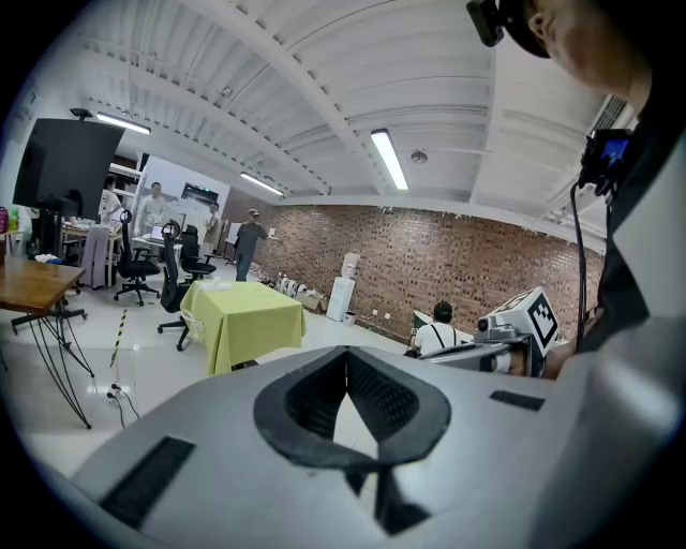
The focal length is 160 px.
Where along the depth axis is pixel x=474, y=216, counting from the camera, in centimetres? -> It's 223 cm away.
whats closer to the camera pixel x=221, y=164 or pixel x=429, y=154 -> Pixel x=429, y=154, it seems.
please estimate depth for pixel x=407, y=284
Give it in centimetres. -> Roughly 272 cm from the viewpoint.
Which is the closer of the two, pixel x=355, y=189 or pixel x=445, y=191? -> Pixel x=445, y=191 is nearer the lens.
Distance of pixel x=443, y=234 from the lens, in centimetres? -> Close to 249 cm.
